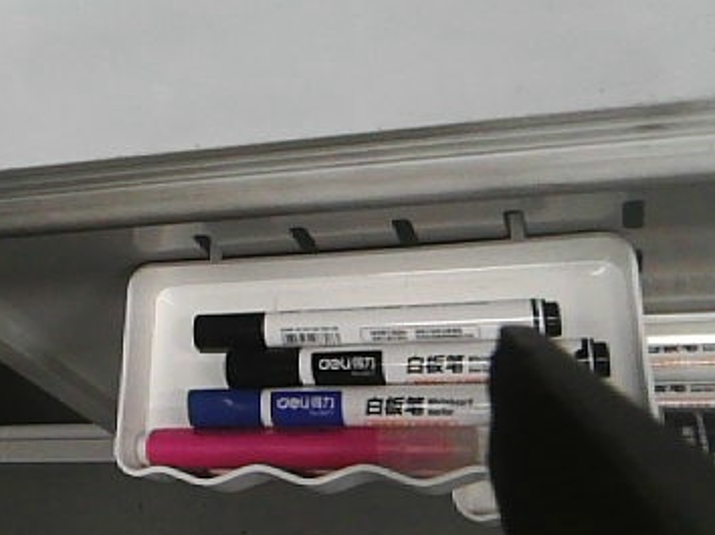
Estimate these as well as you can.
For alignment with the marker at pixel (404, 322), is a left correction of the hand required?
No.
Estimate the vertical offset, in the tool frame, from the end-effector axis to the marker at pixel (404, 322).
Down: 132mm.
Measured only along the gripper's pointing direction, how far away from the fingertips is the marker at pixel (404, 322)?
237mm.
